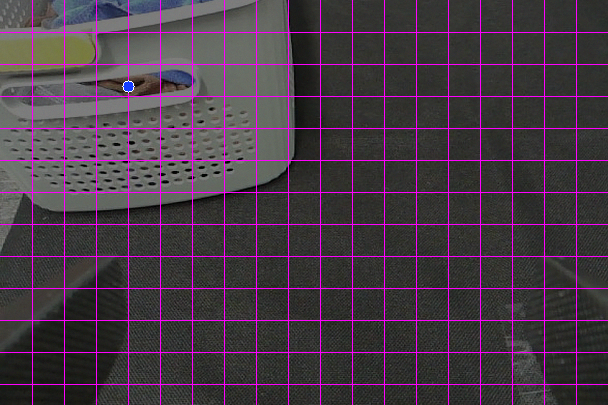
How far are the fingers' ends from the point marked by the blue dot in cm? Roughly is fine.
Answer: approx. 40 cm
